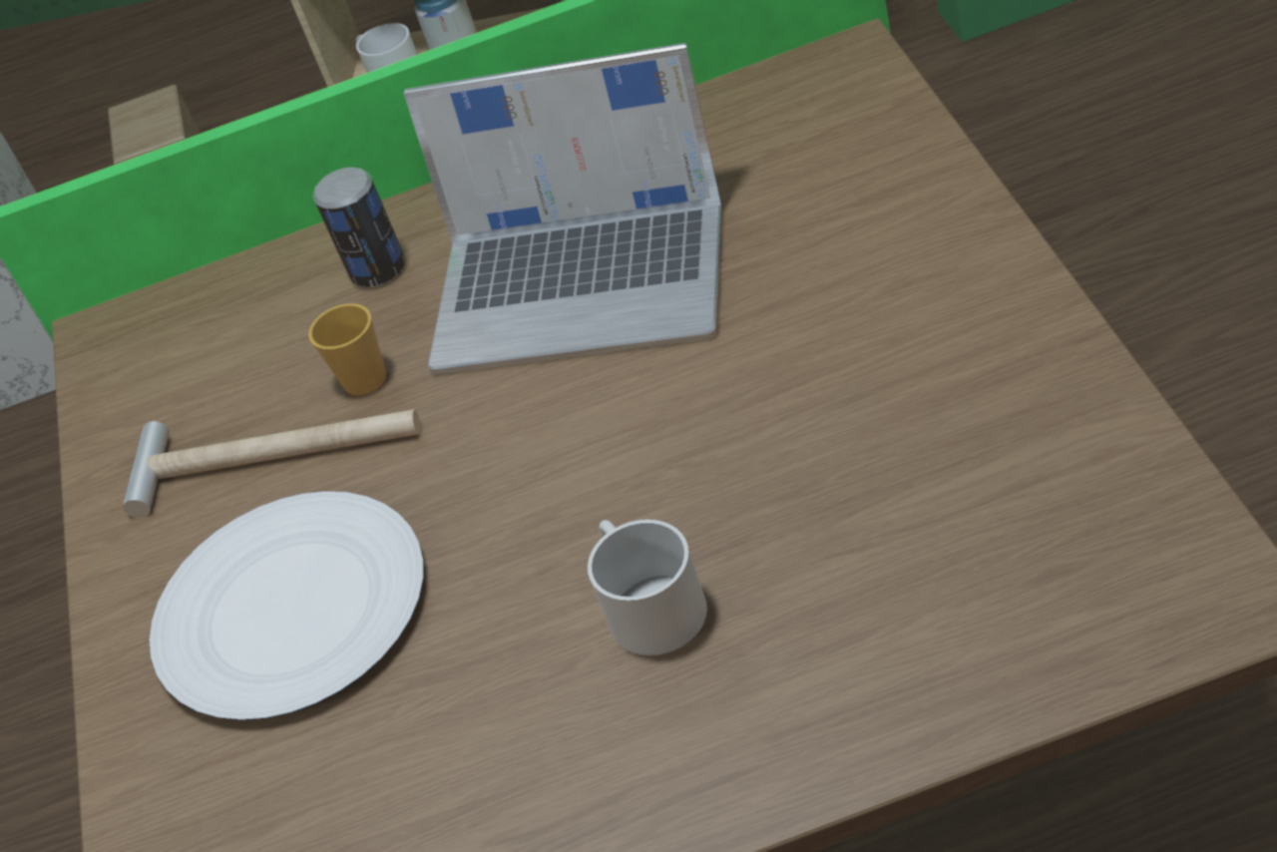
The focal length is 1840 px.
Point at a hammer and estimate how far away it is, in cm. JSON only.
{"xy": [249, 451], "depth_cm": 184.5}
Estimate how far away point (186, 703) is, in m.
1.637
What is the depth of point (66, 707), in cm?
291.9
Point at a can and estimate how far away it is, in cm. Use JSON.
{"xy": [359, 227], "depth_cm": 195.6}
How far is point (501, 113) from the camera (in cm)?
192.2
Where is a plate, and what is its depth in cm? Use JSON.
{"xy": [285, 605], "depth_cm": 170.9}
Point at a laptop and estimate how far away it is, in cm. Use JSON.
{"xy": [572, 210], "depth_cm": 198.1}
